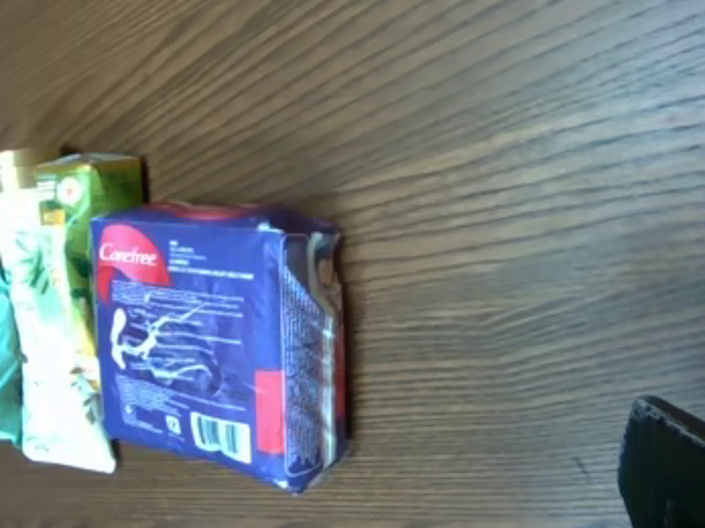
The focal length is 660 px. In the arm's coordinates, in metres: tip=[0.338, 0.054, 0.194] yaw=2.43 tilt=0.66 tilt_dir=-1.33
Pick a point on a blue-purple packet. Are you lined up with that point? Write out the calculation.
Blue-purple packet: at (220, 352)
Where the gripper would land, going straight down: (567, 250)
Gap right in the image ≈ -0.133 m
Gap up in the image ≈ -0.050 m
Image right, in the arm's axes = (cos(yaw), sin(yaw)) = (cos(2.43), sin(2.43)) = (-0.757, 0.653)
Image up, in the arm's axes = (-sin(yaw), cos(yaw)) = (-0.653, -0.757)
Move = gap right × image right + gap up × image up = -0.133 × (-0.757, 0.653) + (-0.050) × (-0.653, -0.757) = (0.133, -0.049) m
Goal = tip + move = (0.338, 0.054) + (0.133, -0.049) = (0.471, 0.005) m
Distance to move = √(0.133² + (-0.049)²) = 0.142 m
Lined up (within 0.02 m)? 0.142 ≥ 0.02, so no
